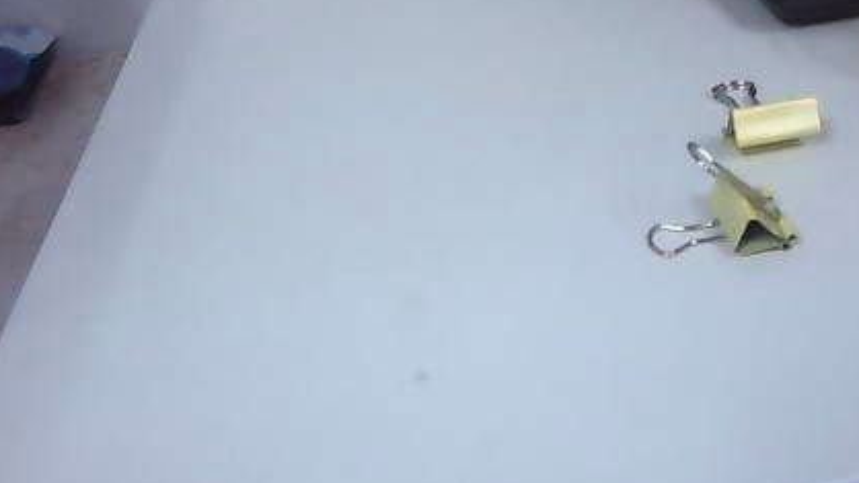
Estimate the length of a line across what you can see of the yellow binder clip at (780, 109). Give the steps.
Physical size ≈ 2.7 cm
Opposite edges: (727, 117), (817, 104)
Size in the image = sqrt((817 - 727)^2 + (117 - 104)^2) = 91 px
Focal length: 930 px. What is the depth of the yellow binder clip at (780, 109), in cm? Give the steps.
Depth = focal length * physical size / size in the image = 930 * 2.7 / 91 = 27.6 cm
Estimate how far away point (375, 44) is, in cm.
39.0
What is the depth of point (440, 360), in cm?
23.7
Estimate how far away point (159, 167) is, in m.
0.333
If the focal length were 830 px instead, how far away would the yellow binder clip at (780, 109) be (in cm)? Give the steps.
Depth = focal length * physical size / size in the image = 830 * 2.7 / 91 = 24.6 cm
